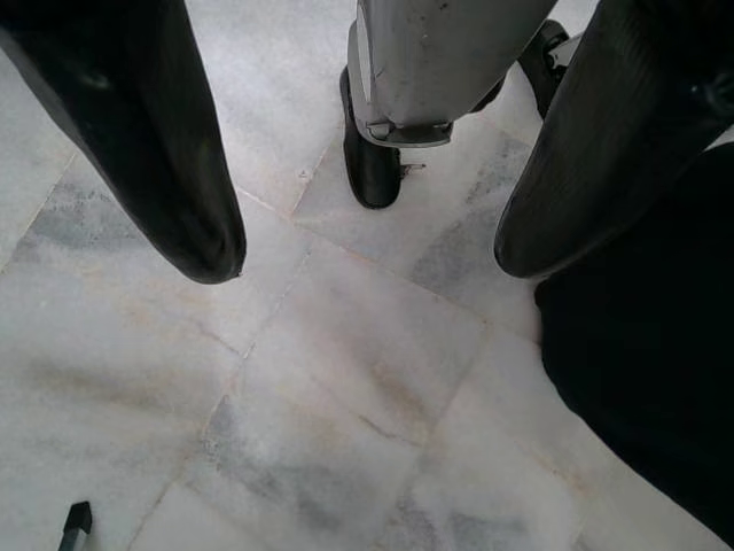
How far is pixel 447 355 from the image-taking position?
63.6 centimetres

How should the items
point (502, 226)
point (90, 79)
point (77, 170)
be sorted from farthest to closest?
point (77, 170) > point (502, 226) > point (90, 79)

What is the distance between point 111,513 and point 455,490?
1.519ft

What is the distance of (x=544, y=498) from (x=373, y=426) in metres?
0.275

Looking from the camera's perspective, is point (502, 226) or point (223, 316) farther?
point (223, 316)

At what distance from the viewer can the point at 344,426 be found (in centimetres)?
62.5

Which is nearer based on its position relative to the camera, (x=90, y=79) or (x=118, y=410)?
(x=90, y=79)

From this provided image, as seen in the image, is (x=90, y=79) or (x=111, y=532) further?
(x=111, y=532)

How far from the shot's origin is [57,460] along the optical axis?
58.9cm

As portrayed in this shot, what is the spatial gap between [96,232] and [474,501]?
628 millimetres

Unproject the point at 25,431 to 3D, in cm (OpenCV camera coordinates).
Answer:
(-43.7, 18.7, 58.4)

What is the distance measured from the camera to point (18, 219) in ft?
1.890

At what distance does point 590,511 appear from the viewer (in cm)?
66.8

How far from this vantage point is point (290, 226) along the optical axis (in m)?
0.608

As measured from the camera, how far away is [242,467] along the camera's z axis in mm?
613

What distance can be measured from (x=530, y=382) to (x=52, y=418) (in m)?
0.642

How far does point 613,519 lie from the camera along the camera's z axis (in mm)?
672

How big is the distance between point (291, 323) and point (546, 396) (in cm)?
37.5

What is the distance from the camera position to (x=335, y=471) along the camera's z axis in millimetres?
626

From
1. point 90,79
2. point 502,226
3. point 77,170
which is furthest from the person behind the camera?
point 77,170

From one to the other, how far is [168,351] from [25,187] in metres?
0.273

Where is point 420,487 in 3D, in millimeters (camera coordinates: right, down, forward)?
(76, 283, 639)

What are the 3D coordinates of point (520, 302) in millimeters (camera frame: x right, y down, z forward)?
(216, 25, 643)
